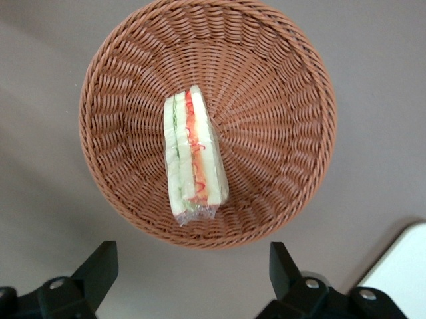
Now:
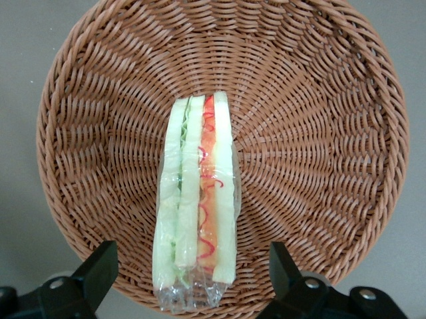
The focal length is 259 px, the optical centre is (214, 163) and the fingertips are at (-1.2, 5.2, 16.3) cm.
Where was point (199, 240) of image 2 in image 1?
[195, 183]
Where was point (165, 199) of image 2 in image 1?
[170, 164]
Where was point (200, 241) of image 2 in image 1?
[196, 184]
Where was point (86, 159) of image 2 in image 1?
[116, 155]
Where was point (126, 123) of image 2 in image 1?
[136, 124]
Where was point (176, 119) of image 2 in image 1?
[168, 113]
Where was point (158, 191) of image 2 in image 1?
[165, 161]
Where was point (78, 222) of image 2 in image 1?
[122, 198]
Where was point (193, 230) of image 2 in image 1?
[190, 177]
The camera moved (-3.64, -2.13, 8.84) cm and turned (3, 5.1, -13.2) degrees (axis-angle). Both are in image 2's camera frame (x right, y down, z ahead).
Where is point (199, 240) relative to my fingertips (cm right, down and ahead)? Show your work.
Same point in image 1: (195, 183)
Lens distortion: small
Corrected for the turn = (195, 183) rotated by (-3, -5.1, 13.2) degrees = (166, 189)
Shift in y = 189 - 240 = -51 px
Pixels from centre = 189 - 163 = 26 px
Depth = (focal length * move down - pixels from centre * move ahead) / shift = (259 * (-2.13) - 26 * 8.84) / (-51) = (-551.67 - 229.84) / (-51) = -781.51 / (-51) = 15.3 cm
Right of the camera = (x - centre x) * depth / focal length = (199 - 214) * 15.3 / 259 = -0.9 cm
Down from the camera = (y - centre y) * depth / focal length = (240 - 163) * 15.3 / 259 = 4.5 cm
Offset = (right, down, depth) - fingertips = (-0.9, 4.5, 15.3) - (-1.2, 5.2, 16.3) = (0.3, -0.7, -1.0) cm
Between the fingers? yes
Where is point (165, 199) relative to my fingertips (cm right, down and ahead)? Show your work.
Same point in image 1: (170, 164)
Lens distortion: small
Corrected for the turn = (170, 164) rotated by (-3, -5.1, 13.2) degrees = (145, 165)
Shift in y = 165 - 199 = -34 px
Pixels from centre = 165 - 163 = 2 px
Depth = (focal length * move down - pixels from centre * move ahead) / shift = (259 * (-2.13) - 2 * 8.84) / (-34) = (-551.67 - 17.68) / (-34) = -569.35 / (-34) = 16.7 cm
Right of the camera = (x - centre x) * depth / focal length = (165 - 214) * 16.7 / 259 = -3.2 cm
Down from the camera = (y - centre y) * depth / focal length = (199 - 163) * 16.7 / 259 = 2.3 cm
Offset = (right, down, depth) - fingertips = (-3.2, 2.3, 16.7) - (-1.2, 5.2, 16.3) = (-2.0, -2.9, 0.4) cm
Between the fingers? no
